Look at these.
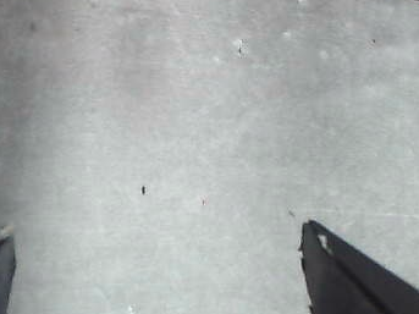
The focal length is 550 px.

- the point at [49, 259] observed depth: 33 cm
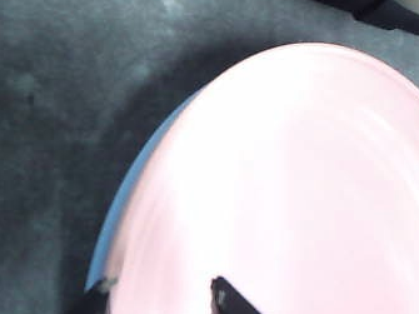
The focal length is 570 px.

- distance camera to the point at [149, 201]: 15 cm
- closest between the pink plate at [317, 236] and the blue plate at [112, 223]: the blue plate
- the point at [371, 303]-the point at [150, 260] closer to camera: the point at [150, 260]
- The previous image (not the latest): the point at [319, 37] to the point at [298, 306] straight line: 20 cm
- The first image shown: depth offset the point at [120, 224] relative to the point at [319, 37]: -8 cm
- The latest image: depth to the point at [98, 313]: 10 cm
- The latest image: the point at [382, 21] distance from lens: 28 cm
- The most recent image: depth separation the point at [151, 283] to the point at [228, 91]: 2 cm
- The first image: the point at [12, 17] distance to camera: 33 cm
